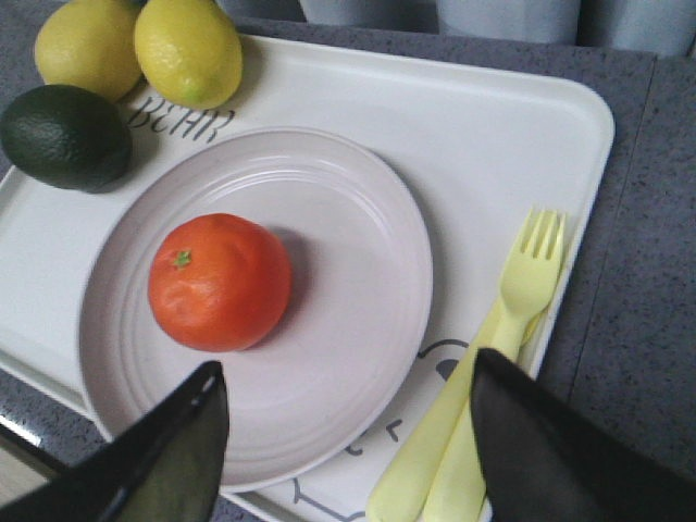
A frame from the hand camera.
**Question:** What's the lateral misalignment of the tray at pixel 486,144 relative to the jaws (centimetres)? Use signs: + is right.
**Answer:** +7.5

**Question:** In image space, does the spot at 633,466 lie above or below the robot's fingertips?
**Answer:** below

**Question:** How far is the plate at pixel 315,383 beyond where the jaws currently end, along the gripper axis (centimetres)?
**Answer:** 12.2

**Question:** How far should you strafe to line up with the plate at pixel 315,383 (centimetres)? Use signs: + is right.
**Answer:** -1.6

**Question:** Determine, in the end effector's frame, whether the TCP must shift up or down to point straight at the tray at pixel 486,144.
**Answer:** up

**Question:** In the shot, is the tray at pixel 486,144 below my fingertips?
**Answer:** no

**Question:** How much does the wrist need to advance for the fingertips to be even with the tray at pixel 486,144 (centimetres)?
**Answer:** 19.0

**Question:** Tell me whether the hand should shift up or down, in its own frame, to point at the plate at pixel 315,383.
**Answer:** down

